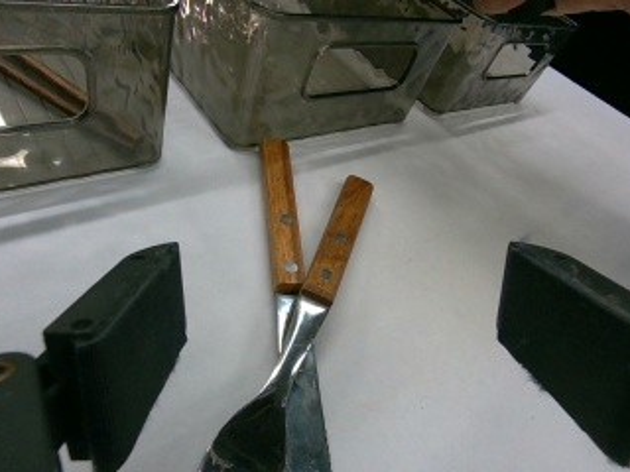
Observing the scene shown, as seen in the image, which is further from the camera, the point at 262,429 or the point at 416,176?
the point at 416,176

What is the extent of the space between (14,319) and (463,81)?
31.4cm

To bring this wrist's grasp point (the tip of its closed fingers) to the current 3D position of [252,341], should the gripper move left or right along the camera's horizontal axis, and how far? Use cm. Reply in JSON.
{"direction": "left", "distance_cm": 3.2}

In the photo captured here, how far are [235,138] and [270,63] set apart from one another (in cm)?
4.6

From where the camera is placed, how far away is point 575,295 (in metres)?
0.074

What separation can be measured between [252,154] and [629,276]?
0.248 metres

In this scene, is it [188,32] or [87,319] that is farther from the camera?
[188,32]

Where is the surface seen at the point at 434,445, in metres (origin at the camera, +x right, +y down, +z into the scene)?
(0.043, 0.076, 0.155)

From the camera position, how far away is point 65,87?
20.8 centimetres

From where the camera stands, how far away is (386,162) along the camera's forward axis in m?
0.272

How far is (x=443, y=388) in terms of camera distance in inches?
6.78

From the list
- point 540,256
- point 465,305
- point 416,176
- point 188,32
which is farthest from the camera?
point 416,176

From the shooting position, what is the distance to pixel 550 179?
1.083 ft

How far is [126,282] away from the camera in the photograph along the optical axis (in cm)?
7.6

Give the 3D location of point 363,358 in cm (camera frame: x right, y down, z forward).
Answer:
(1.9, 4.9, 17.0)

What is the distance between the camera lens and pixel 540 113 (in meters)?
0.424

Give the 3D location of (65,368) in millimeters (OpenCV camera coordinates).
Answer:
(-37, 20, 62)

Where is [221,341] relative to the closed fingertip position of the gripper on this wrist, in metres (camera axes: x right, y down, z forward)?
(-0.043, 0.032, 0.043)

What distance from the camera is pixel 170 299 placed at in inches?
3.45

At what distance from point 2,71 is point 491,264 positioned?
0.886ft

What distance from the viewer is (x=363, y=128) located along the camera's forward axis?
0.950 ft

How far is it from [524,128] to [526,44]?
0.076 m

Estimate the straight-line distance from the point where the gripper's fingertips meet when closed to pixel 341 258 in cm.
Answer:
6.5

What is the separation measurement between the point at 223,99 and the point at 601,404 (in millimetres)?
203

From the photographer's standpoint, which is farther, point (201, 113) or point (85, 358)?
point (201, 113)

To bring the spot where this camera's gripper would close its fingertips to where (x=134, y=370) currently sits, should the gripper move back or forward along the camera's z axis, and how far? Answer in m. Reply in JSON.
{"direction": "back", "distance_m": 0.041}

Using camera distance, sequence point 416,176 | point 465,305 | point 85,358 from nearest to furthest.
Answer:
point 85,358 < point 465,305 < point 416,176
